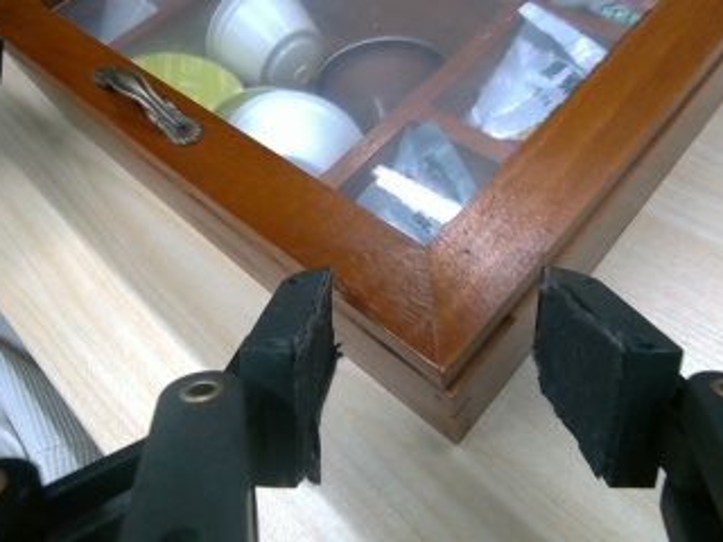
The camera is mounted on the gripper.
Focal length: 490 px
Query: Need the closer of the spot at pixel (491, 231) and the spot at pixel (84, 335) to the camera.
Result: The spot at pixel (491, 231).
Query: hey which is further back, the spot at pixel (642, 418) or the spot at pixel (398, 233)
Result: The spot at pixel (398, 233).
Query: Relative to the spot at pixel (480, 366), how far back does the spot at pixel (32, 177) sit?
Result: Around 138 mm.
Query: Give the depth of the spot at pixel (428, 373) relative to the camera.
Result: Around 109 mm.
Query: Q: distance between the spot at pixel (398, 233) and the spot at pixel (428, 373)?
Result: Around 33 mm.
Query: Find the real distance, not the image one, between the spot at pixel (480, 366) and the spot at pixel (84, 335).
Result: Around 157 mm.
